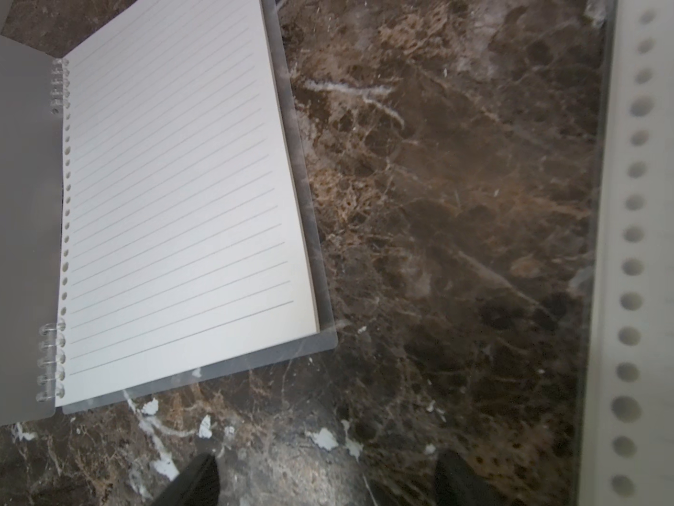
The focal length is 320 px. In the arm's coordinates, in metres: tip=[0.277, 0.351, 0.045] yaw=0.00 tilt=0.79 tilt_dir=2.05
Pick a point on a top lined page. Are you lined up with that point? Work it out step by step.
Top lined page: at (185, 288)
Spot straight below the gripper: (361, 444)
Offset right in the picture ~ -0.096 m
Offset up in the picture ~ 0.064 m
Picture right, in the arm's axes = (cos(yaw), sin(yaw)) = (cos(0.00), sin(0.00)) = (1.000, 0.000)
Picture up, in the arm's axes = (-sin(yaw), cos(yaw)) = (0.000, 1.000)
Move = offset right * picture right + offset up * picture up = -0.096 * (1.000, 0.000) + 0.064 * (0.000, 1.000) = (-0.096, 0.064) m
Target = tip + move = (0.277, 0.351) + (-0.096, 0.064) = (0.181, 0.415) m
Distance to move = sqrt((-0.096)**2 + 0.064**2) = 0.115 m
Lined up (within 0.02 m)? 0.115 >= 0.02, so no
